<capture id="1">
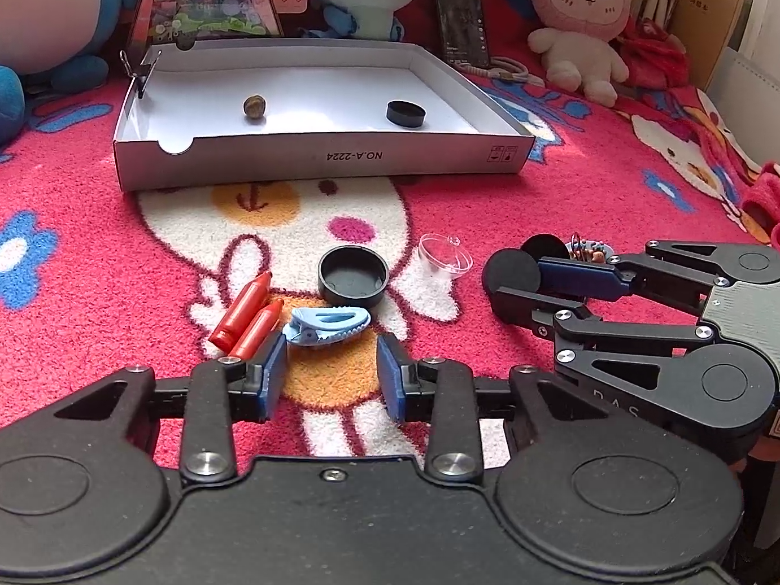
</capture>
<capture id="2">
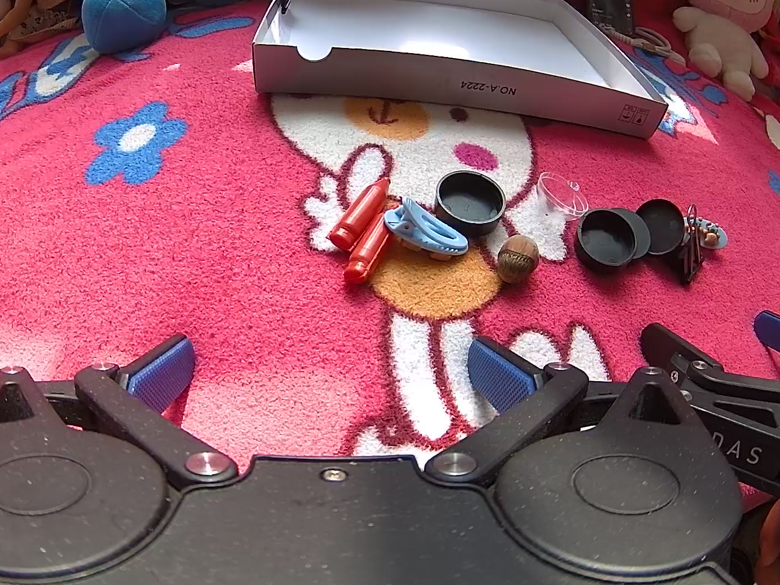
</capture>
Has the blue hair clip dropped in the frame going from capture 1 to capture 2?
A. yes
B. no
B
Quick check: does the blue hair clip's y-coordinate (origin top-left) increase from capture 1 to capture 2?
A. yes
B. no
B
